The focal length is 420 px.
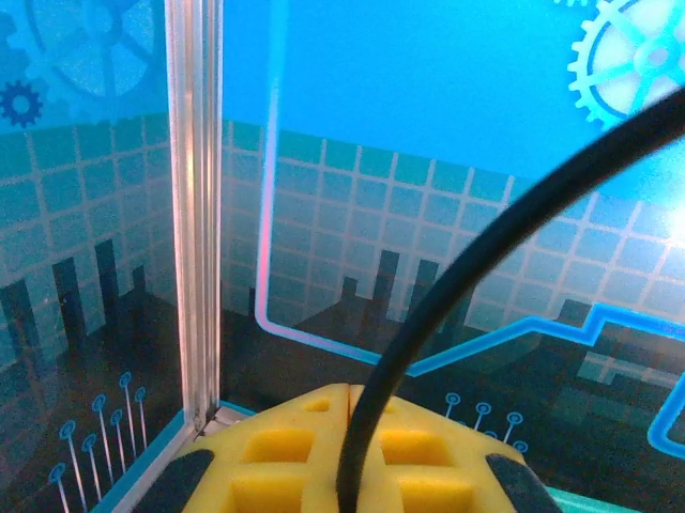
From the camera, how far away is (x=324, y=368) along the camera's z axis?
546mm

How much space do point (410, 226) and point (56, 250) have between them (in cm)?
32.2

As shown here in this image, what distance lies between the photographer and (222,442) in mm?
66

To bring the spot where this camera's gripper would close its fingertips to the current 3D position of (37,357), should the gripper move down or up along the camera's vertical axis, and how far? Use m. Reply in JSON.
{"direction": "down", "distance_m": 0.050}

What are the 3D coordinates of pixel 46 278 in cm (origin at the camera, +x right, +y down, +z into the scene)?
(-23.7, 1.8, 33.0)

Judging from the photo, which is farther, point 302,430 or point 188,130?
point 188,130

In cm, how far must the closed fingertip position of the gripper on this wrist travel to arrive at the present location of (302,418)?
2.2

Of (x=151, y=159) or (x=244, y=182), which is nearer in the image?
(x=151, y=159)

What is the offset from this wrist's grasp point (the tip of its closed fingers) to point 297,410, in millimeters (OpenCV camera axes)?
(-10, -5, -16)

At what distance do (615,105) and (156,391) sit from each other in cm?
57.7

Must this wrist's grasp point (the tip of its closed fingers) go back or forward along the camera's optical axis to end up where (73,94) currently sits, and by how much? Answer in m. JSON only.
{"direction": "forward", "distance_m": 0.220}

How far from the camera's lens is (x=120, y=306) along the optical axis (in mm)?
420

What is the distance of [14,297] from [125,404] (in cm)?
20.9

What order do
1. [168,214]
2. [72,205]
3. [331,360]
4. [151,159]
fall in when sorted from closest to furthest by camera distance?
[72,205], [151,159], [168,214], [331,360]

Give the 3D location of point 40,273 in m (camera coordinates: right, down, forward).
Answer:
(-0.238, 0.014, 0.324)

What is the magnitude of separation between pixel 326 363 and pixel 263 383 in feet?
0.363

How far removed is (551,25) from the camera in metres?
0.339

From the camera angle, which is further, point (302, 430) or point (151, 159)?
point (151, 159)

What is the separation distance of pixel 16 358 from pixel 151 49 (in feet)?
0.933

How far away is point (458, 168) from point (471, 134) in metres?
0.034

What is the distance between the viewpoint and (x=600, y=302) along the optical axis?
0.411 metres

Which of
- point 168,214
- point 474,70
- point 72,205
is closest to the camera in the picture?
point 72,205

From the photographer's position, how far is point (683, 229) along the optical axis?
1.204ft

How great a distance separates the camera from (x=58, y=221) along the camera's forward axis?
1.077ft

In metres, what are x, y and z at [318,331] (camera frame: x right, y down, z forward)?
(-0.030, 0.096, 0.526)

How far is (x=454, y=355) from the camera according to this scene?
0.482 meters

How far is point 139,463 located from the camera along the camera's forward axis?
1.704ft
